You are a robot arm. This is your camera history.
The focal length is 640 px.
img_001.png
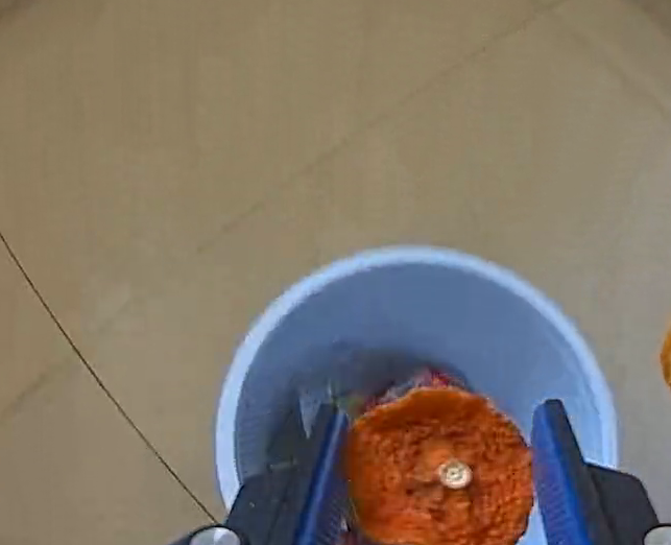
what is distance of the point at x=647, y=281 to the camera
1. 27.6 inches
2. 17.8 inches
1
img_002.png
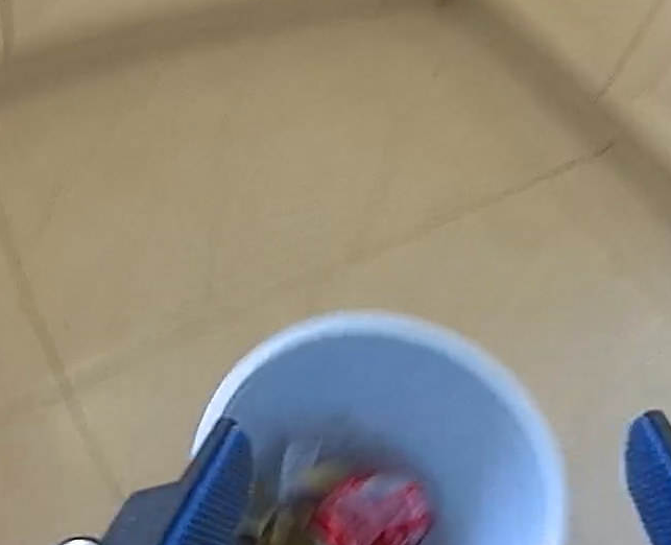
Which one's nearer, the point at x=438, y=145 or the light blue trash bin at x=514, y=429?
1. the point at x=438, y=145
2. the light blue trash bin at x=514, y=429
2
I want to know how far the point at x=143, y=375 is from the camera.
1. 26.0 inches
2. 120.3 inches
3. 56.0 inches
1
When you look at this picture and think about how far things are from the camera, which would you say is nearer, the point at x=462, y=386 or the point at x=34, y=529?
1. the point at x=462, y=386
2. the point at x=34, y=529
1
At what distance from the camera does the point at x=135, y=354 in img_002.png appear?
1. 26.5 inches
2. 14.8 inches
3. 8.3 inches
1
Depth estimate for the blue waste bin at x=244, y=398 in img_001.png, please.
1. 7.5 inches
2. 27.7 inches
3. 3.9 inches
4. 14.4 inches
4
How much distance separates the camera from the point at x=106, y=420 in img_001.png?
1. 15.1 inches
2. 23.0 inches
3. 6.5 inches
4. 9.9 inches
2
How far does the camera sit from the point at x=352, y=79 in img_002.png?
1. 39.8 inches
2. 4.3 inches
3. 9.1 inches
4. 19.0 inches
1
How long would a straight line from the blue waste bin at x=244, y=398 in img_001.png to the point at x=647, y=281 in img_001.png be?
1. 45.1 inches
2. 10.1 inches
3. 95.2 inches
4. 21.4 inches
4
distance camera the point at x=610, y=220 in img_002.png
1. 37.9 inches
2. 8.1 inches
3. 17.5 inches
1
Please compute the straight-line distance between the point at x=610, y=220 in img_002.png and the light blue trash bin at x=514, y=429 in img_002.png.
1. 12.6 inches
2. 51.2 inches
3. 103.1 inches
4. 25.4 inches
4
